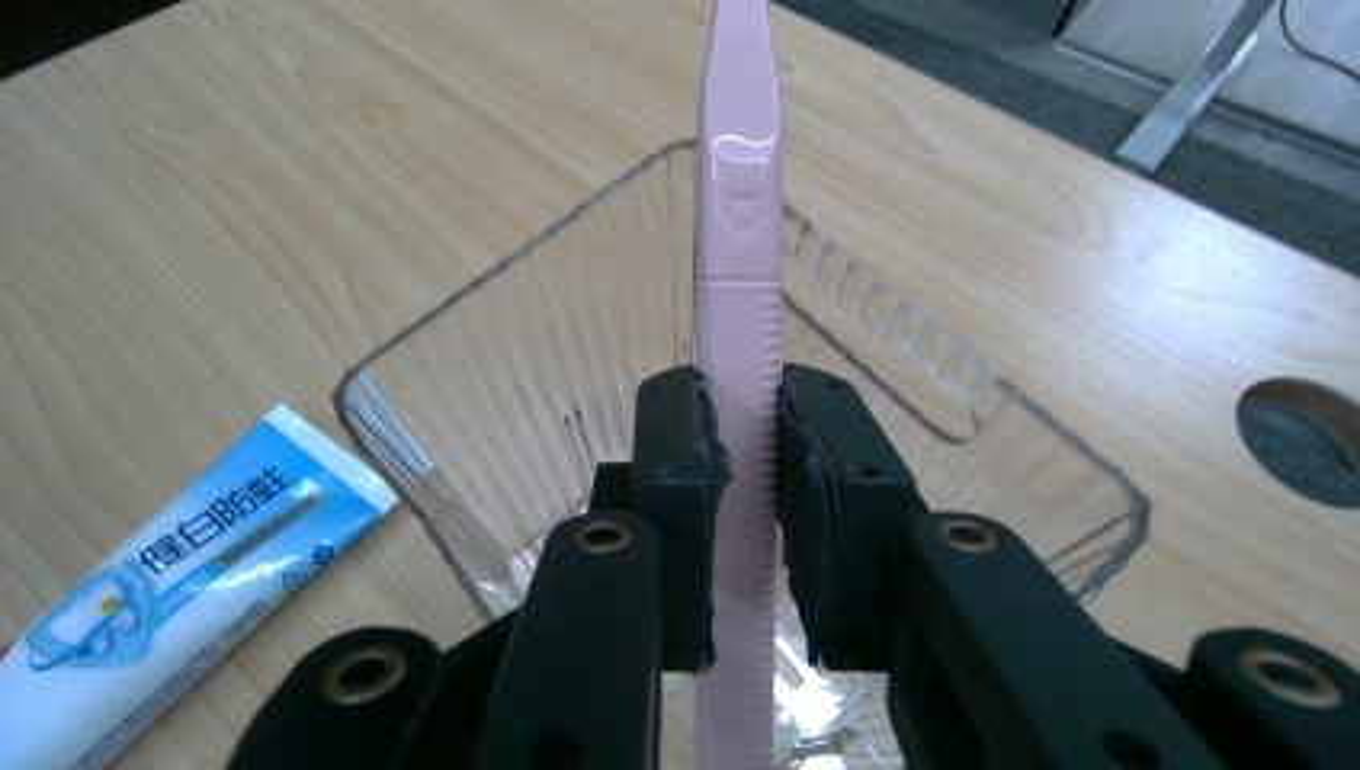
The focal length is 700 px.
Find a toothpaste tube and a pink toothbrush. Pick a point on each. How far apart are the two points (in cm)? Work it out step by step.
Toothpaste tube: at (194, 569), depth ≈ 19.6 cm
Pink toothbrush: at (739, 206), depth ≈ 9.1 cm
Offset across the image ≈ 16.3 cm
Depth offset = 19.6 - 9.1 = 10.5 cm
Straight-line distance = √(offset across the image² + depth offset²) = √(16.3² + 10.5²) = 19.4 cm
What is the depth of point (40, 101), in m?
0.340
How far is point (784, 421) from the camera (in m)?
0.092
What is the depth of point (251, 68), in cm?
35.1
